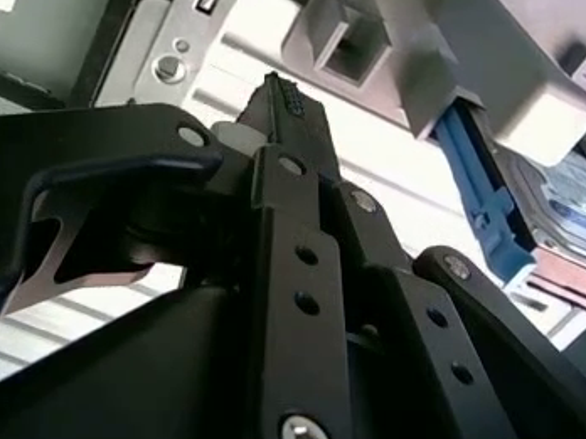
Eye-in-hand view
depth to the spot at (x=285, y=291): 3.5 inches
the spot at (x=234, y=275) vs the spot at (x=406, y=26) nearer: The spot at (x=234, y=275)
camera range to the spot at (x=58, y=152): 3.7 inches
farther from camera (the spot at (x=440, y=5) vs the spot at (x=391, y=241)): The spot at (x=440, y=5)
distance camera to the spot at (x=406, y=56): 14.6 inches
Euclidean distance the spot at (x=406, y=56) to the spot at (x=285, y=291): 12.1 inches
